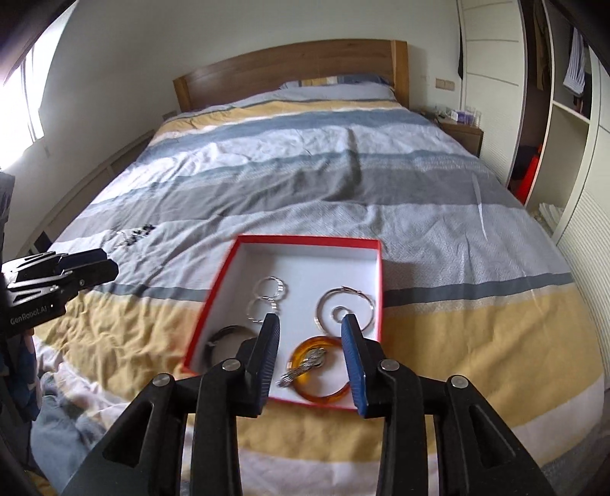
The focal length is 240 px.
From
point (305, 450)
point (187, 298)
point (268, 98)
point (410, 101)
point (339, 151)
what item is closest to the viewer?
point (305, 450)

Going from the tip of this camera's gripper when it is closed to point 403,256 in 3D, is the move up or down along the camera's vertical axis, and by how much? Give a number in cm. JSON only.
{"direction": "up", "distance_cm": 4.2}

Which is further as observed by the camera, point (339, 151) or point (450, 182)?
point (339, 151)

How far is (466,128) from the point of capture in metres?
1.152

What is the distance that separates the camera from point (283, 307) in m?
0.290

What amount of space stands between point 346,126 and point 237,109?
0.852 metres

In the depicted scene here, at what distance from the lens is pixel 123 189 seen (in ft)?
2.421

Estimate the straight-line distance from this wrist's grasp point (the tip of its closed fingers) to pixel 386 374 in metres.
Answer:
0.063

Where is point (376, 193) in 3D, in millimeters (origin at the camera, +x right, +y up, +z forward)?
(125, 127, 424)

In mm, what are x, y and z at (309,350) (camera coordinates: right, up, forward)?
(-1, -98, 245)

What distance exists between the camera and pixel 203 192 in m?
0.537

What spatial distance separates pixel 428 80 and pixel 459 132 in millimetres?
531

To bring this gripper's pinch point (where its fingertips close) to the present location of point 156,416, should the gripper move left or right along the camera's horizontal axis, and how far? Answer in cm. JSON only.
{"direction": "left", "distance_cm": 4.7}

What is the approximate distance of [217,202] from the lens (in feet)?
1.600

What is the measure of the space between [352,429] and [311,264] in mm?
218

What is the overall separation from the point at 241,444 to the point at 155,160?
1.266 metres

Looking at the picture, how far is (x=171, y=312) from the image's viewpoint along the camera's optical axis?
0.965 feet

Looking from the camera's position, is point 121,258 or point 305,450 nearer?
point 305,450

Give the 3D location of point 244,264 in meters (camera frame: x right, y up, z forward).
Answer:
(-0.099, -0.007, 0.342)

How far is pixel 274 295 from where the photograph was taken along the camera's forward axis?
30.2 centimetres

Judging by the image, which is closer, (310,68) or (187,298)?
(187,298)

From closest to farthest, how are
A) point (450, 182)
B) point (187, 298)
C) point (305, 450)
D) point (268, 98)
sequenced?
point (305, 450)
point (187, 298)
point (450, 182)
point (268, 98)

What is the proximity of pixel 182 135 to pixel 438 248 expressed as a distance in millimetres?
1498

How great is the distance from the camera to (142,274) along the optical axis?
0.359m

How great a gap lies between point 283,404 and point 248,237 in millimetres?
227

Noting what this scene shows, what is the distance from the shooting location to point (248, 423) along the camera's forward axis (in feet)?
0.635

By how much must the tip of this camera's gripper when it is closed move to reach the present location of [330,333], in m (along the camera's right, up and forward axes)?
(0.021, -0.046, 0.129)
